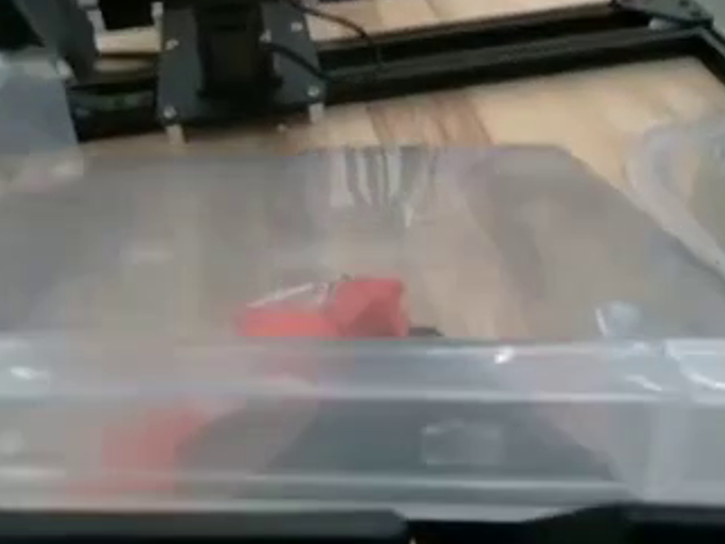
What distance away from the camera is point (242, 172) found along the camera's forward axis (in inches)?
19.54

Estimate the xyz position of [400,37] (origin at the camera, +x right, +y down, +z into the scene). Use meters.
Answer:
(0.031, -0.194, 0.598)

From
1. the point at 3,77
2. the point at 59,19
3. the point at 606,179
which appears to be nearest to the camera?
the point at 59,19

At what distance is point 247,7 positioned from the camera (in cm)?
51.6

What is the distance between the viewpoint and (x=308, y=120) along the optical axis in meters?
0.55

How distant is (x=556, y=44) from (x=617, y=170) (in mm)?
140

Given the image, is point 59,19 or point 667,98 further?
point 667,98

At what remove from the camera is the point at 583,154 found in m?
0.51

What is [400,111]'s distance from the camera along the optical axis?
21.78 inches

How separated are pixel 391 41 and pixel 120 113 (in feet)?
0.73

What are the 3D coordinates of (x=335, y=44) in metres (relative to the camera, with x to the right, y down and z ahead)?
(-0.023, -0.187, 0.593)

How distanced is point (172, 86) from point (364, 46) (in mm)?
158

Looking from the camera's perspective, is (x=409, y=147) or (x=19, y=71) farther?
(x=409, y=147)

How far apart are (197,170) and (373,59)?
179 millimetres

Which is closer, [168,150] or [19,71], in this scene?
[19,71]

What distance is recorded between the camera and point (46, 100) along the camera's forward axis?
0.41 m

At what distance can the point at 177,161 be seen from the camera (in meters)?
0.51

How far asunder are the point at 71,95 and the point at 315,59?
7.55 inches

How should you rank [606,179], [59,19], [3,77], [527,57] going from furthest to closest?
[527,57], [606,179], [3,77], [59,19]

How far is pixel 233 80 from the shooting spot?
0.54 metres

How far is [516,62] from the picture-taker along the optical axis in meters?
0.57

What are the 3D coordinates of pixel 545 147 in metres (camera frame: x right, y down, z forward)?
(0.123, -0.085, 0.500)
